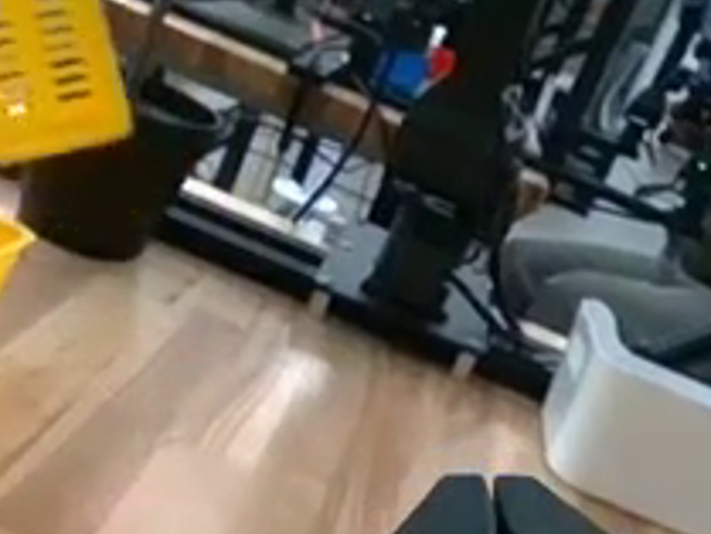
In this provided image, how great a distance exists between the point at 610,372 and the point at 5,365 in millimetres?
323

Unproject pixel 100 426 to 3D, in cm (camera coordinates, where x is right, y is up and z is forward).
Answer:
(-11.5, -7.3, 50.2)

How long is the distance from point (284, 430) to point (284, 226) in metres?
0.308

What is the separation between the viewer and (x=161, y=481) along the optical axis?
48.0cm

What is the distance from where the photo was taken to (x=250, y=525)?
1.543ft

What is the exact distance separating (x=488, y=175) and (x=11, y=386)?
13.40 inches

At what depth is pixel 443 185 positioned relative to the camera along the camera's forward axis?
73.6 centimetres

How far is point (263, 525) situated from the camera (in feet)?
1.559

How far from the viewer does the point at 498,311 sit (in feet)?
2.593

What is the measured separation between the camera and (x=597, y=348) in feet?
2.091

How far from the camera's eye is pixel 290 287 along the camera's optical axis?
76.5cm

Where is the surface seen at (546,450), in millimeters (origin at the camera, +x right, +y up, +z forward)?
(120, -115, 681)

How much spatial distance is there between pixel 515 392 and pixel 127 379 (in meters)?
0.306

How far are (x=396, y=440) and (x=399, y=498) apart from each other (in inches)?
2.67

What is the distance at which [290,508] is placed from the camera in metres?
0.500

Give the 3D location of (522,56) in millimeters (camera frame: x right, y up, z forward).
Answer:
(102, 127, 674)

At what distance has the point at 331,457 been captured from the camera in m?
0.564
